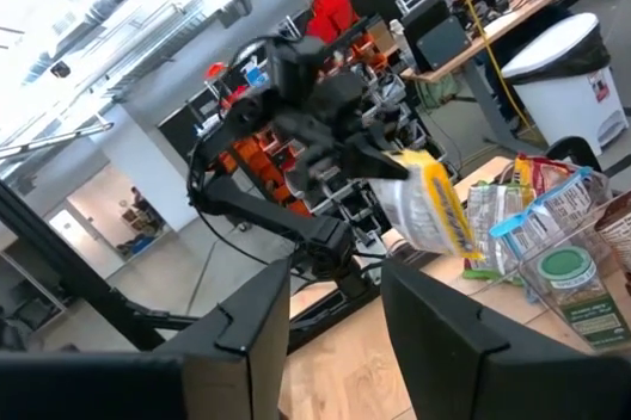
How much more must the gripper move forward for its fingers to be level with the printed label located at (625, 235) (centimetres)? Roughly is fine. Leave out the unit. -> 23
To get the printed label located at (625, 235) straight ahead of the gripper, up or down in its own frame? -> down
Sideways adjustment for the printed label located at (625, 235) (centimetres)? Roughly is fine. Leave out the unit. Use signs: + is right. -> +30
